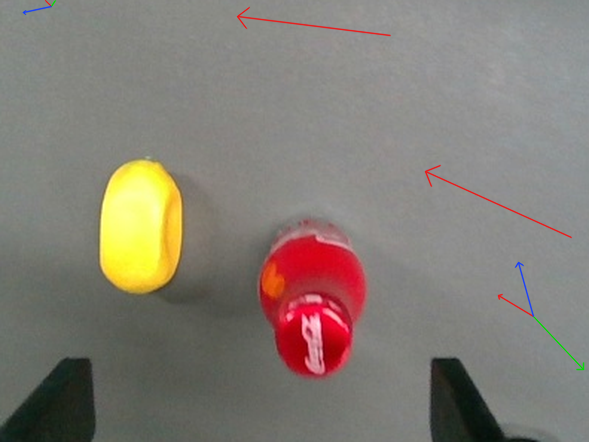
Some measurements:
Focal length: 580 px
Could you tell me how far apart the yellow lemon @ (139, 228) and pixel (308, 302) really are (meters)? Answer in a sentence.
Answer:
My estimate is 0.162 m.
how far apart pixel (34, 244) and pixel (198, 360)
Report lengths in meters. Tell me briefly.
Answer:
0.131 m or so.
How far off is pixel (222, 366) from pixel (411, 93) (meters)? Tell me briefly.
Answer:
About 0.216 m apart.
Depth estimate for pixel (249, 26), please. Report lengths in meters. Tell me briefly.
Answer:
0.360 m from the camera.
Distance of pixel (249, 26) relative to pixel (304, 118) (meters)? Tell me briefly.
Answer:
About 0.069 m.
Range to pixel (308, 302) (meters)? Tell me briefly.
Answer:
Depth: 0.195 m.
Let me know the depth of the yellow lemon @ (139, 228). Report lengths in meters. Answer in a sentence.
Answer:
The depth is 0.326 m.
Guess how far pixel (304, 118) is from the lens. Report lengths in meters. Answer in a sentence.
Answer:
It's roughly 0.366 m from the lens.
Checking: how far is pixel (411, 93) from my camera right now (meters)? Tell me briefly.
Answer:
Looks like 0.364 m.
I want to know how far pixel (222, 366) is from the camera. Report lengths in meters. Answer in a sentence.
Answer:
That's 0.382 m.
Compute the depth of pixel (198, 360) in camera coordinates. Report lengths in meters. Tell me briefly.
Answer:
About 0.382 m from the camera.
